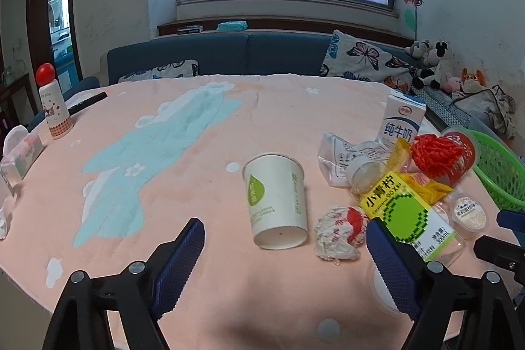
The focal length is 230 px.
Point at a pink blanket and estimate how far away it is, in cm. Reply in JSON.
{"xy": [251, 309], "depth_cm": 17.4}
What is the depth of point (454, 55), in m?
1.091
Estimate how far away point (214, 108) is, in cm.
47.5
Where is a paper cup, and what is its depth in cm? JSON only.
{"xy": [274, 178], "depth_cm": 22.6}
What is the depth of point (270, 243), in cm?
21.8
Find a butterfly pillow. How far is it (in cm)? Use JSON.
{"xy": [351, 58], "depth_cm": 120.5}
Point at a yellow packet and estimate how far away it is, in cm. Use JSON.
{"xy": [430, 190], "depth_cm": 24.3}
